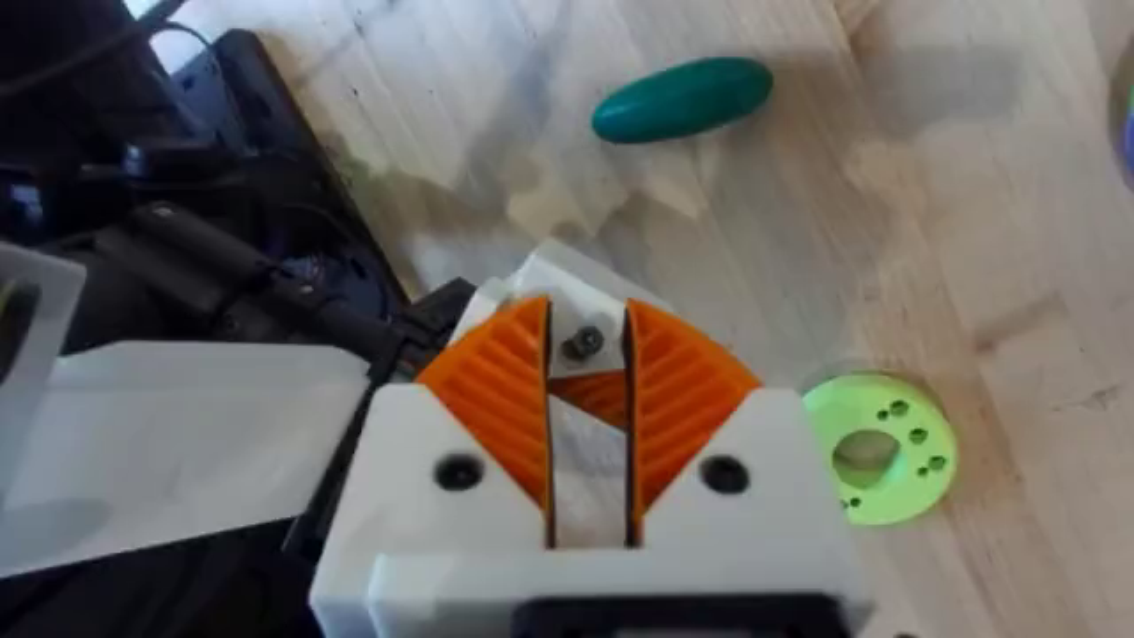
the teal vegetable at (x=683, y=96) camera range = 30.7 cm
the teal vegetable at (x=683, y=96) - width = 3.3 cm
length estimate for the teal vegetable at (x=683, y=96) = 8.9 cm
